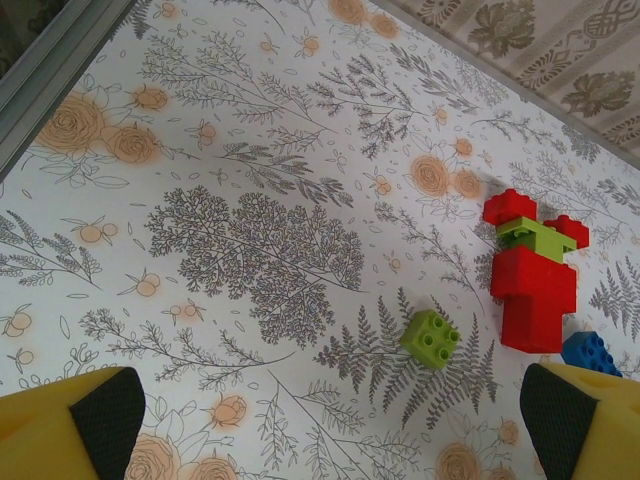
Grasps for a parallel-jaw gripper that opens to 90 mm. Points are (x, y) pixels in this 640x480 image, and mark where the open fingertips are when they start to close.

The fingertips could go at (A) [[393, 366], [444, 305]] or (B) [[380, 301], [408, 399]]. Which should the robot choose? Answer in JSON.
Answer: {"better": "A", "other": "slips"}

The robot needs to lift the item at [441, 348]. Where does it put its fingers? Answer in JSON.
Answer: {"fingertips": [[399, 317], [451, 361]]}

